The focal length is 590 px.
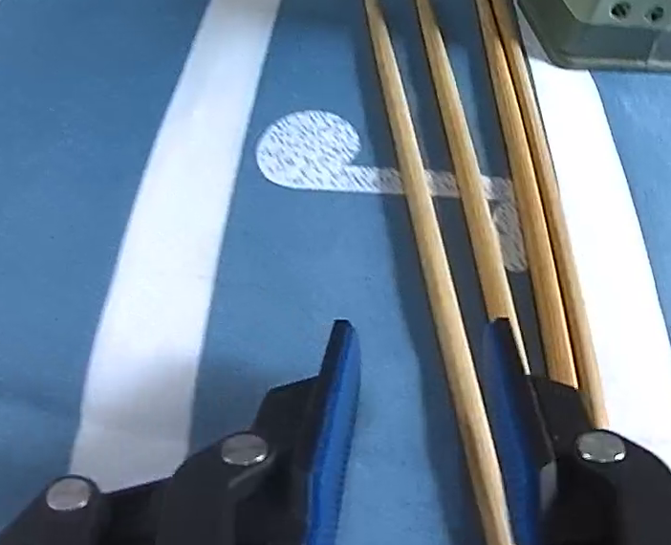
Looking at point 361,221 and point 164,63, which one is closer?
point 361,221

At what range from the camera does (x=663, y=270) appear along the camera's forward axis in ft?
0.558

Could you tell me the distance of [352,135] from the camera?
188mm

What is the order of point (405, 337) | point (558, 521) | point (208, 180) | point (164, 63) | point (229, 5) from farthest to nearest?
point (229, 5)
point (164, 63)
point (208, 180)
point (405, 337)
point (558, 521)

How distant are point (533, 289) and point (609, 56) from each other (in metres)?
0.126

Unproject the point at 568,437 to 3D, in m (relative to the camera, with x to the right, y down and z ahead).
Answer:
(0.034, 0.025, 0.080)

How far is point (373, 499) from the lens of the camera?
5.16 inches

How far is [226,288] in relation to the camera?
0.513 ft

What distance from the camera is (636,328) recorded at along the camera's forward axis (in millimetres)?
158

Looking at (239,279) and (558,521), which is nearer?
(558,521)

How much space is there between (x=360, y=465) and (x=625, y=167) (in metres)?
0.141

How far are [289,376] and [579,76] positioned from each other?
0.169 metres

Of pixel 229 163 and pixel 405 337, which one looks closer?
pixel 405 337

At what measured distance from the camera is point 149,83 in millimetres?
192

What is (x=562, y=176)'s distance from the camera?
0.188m

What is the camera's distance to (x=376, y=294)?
0.522 feet

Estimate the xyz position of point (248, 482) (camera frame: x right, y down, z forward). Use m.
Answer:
(-0.012, 0.028, 0.075)

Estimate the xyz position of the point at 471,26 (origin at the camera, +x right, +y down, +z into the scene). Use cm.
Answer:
(5.6, -10.3, 22.6)

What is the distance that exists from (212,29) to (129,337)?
0.126 metres

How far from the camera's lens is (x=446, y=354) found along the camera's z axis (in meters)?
0.150

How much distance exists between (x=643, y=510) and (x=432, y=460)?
0.254 ft

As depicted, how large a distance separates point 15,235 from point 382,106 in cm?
12.8

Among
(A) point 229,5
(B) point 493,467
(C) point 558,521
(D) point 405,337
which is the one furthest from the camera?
(A) point 229,5
